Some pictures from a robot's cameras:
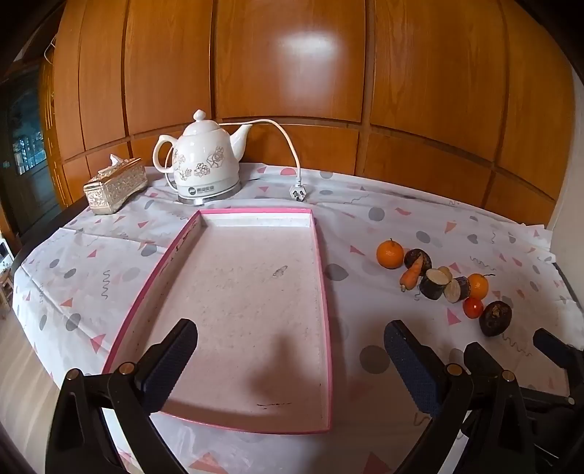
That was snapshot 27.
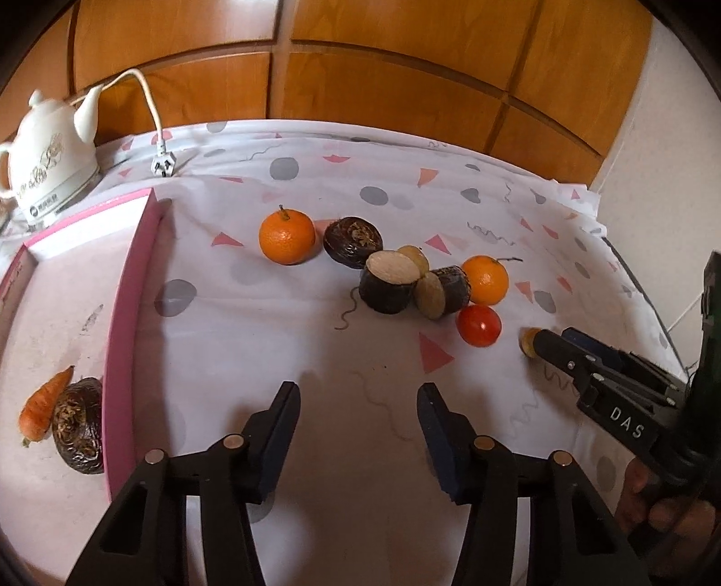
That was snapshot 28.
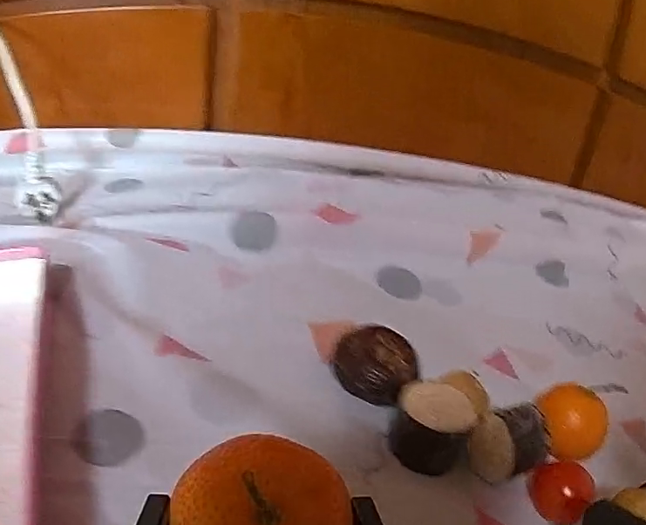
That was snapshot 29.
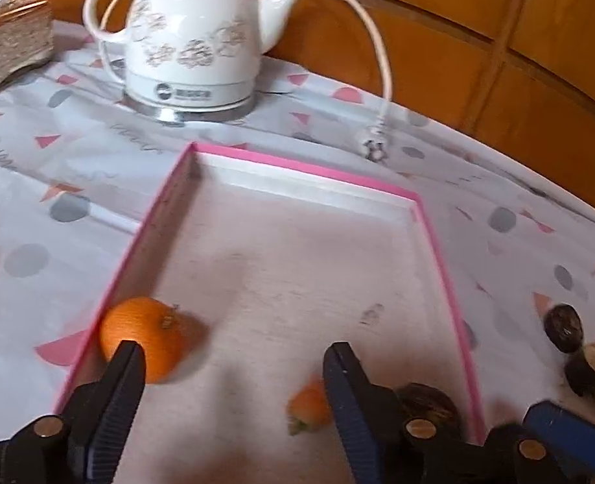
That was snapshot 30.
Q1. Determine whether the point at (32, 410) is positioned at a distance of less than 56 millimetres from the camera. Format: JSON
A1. {"result": false}

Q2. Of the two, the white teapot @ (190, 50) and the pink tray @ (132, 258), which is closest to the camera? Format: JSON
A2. {"result": "pink tray"}

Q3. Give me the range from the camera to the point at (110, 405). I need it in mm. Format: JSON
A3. {"result_mm": 78}

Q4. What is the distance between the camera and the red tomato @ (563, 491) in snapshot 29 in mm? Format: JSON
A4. {"result_mm": 195}

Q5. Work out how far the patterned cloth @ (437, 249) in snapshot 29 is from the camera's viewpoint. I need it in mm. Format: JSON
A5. {"result_mm": 373}

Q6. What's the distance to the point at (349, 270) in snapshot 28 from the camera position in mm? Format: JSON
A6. {"result_mm": 197}

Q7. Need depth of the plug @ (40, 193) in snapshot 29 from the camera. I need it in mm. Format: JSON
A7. {"result_mm": 337}

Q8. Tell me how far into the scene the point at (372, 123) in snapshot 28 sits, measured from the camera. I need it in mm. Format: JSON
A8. {"result_mm": 387}

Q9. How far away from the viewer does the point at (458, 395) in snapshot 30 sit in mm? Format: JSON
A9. {"result_mm": 191}

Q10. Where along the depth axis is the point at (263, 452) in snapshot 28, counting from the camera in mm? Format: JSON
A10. {"result_mm": 67}

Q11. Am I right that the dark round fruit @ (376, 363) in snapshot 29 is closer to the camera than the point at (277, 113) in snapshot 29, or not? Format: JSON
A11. {"result": true}

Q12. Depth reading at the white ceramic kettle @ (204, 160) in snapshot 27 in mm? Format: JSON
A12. {"result_mm": 385}

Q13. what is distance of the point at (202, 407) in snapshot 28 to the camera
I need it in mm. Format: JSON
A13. {"result_mm": 110}

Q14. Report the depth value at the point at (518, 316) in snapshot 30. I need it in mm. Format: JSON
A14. {"result_mm": 287}

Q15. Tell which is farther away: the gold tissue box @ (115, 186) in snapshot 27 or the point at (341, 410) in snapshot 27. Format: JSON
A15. {"result": "gold tissue box @ (115, 186) in snapshot 27"}

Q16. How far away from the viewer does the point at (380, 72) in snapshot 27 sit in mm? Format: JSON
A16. {"result_mm": 342}

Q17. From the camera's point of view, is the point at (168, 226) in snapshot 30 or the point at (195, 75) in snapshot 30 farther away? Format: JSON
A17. {"result": "point at (195, 75) in snapshot 30"}

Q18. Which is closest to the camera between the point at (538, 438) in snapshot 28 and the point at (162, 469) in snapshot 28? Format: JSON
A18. {"result": "point at (162, 469) in snapshot 28"}

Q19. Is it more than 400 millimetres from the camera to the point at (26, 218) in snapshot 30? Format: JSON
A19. {"result": false}

